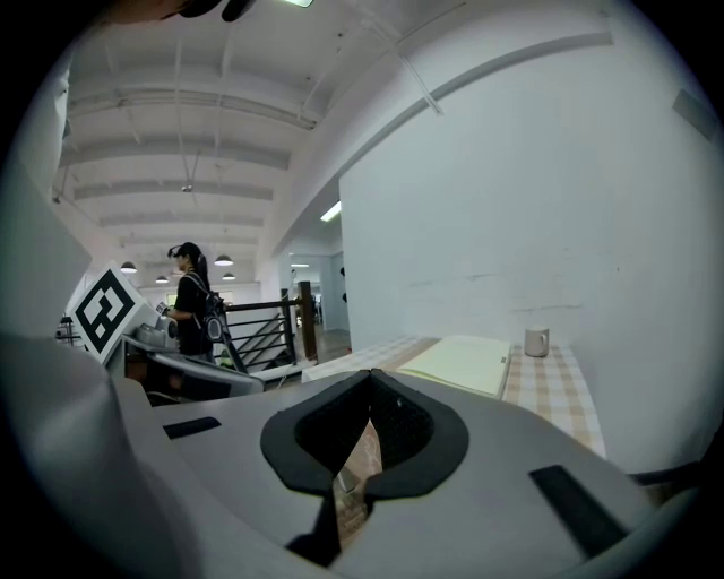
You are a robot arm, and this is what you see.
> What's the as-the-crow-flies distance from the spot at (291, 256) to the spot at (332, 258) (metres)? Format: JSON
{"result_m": 1.3}
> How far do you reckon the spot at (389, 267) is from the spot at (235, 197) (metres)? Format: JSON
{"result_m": 4.4}
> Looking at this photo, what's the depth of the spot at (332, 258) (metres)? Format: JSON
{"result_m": 5.3}
